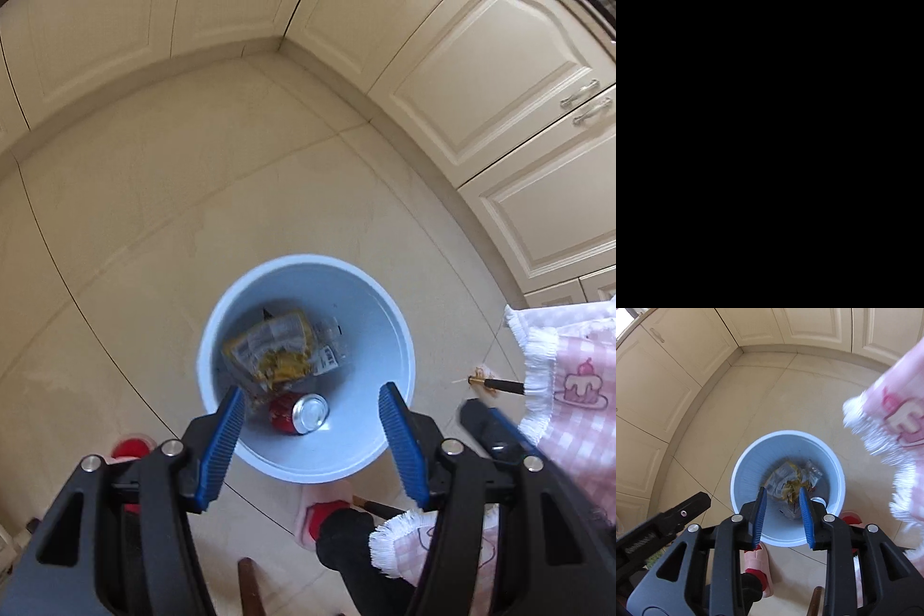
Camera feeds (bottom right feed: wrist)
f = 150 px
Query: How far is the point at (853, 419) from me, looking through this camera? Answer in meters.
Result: 0.101 meters
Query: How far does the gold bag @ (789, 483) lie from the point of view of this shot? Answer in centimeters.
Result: 43.3 centimeters
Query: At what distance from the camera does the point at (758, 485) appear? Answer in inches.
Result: 16.5 inches
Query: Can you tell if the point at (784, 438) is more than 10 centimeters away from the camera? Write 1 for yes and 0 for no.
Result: 1
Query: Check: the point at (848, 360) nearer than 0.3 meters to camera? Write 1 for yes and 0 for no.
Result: 0
